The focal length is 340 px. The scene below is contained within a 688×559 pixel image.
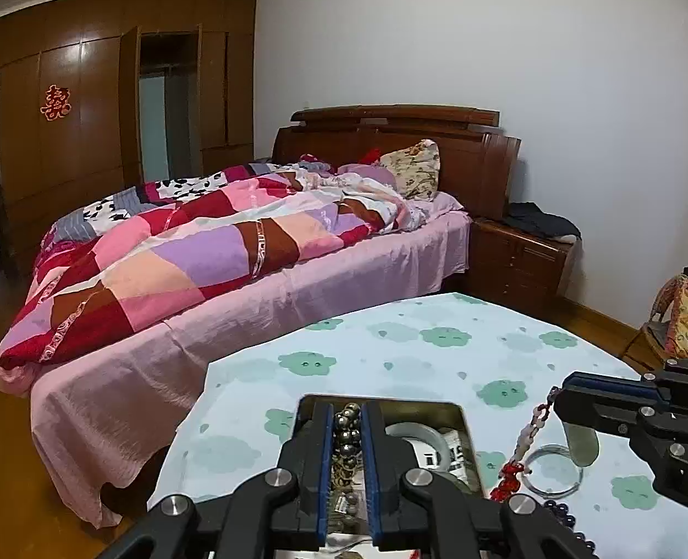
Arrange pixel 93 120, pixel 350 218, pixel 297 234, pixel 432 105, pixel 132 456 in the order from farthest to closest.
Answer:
pixel 93 120, pixel 432 105, pixel 350 218, pixel 297 234, pixel 132 456

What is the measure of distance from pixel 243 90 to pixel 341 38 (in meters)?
1.332

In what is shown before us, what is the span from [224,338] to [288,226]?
455 millimetres

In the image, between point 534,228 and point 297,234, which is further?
point 534,228

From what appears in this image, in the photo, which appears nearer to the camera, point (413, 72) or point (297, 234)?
point (297, 234)

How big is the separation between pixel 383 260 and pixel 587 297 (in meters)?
1.332

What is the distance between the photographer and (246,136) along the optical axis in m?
3.336

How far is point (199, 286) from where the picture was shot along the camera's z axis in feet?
2.671

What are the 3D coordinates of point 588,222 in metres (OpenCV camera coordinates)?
(1.342, -0.366, 1.501)

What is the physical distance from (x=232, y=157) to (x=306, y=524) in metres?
3.675

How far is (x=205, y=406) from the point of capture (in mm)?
328

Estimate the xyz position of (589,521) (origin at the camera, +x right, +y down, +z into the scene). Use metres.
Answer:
(0.221, 0.203, 0.180)

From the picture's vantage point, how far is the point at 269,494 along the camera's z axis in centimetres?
6.6

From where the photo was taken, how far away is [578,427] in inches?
4.88

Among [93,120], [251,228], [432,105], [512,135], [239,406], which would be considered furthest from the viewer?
[93,120]

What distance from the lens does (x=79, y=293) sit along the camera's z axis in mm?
682

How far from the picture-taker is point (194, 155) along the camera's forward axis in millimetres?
2962

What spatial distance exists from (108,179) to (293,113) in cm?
180.0

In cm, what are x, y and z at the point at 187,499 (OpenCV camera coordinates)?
(-3.7, 5.0, 6.1)

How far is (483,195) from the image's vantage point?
1.693 metres

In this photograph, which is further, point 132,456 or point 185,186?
point 185,186

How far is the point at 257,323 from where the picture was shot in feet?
2.868

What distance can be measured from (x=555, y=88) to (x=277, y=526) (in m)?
2.127
